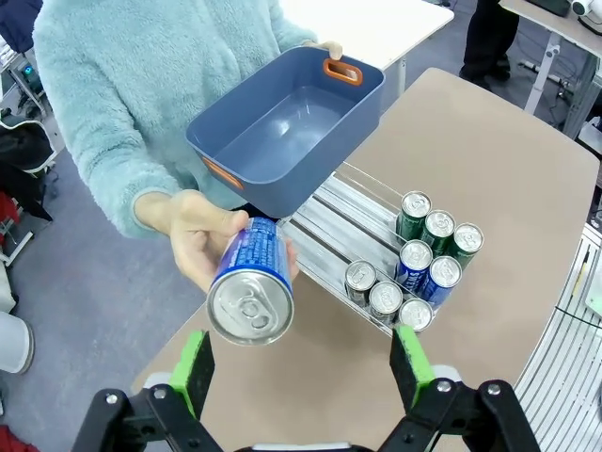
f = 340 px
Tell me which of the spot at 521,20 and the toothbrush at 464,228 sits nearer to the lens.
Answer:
no toothbrush in this image
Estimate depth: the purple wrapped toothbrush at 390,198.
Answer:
not visible
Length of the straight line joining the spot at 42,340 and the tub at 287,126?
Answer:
216.7 cm
